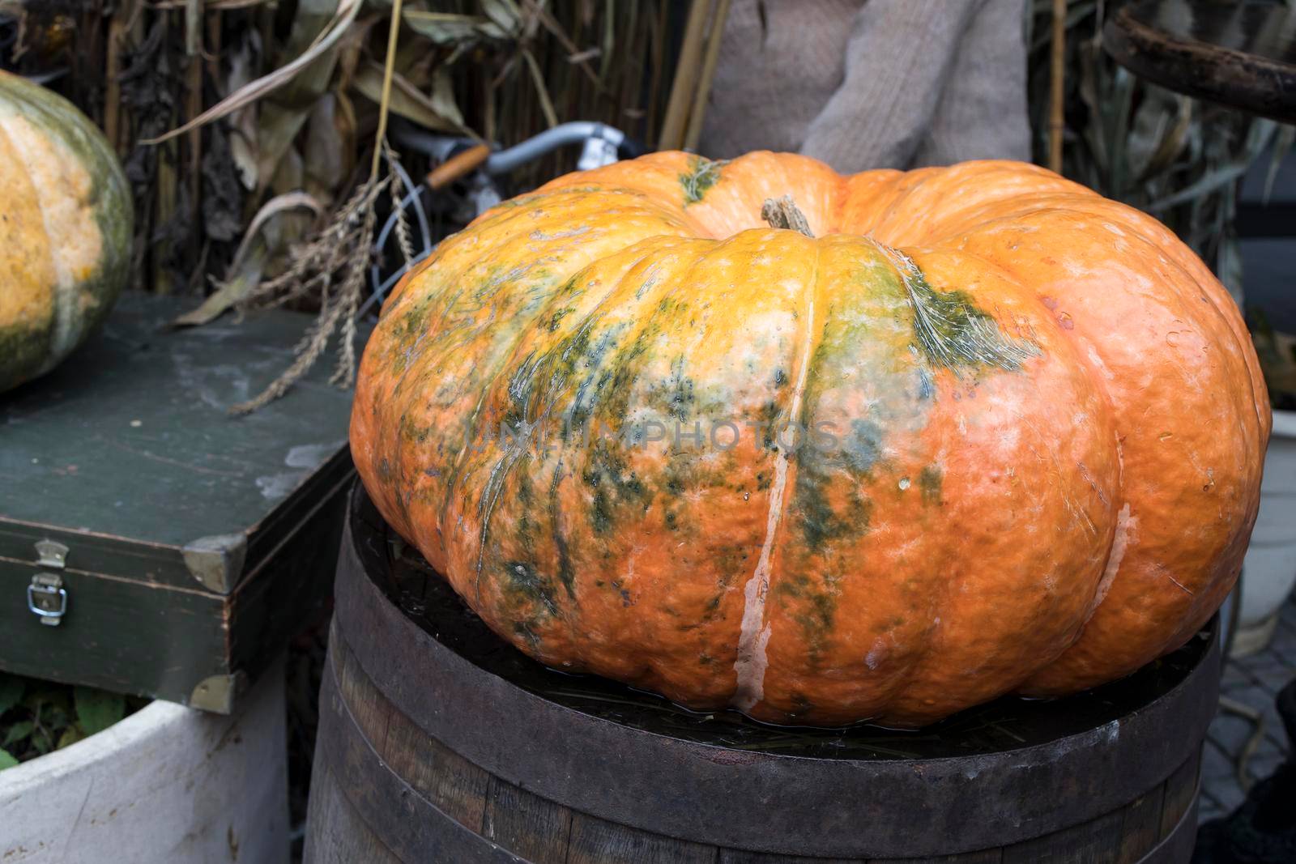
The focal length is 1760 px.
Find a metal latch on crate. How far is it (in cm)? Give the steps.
Pixel: (49, 585)
Edges: (47, 623), (51, 540)
Apparent span = sqrt((51 - 47)^2 + (623 - 540)^2) = 83 px
True span: about 5.9 cm
Distance = focal length * true span / apparent span = 1760 * 5.9 / 83 = 125.1 cm
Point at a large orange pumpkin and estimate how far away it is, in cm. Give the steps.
Pixel: (818, 432)
Edges: (358, 406), (1259, 457)
Apparent span = sqrt((1259 - 358)^2 + (457 - 406)^2) = 902 px
True span: about 49.7 cm
Distance = focal length * true span / apparent span = 1760 * 49.7 / 902 = 97.0 cm
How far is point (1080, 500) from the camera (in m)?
0.95
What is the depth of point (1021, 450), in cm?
93.5
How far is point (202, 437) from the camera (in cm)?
140.1
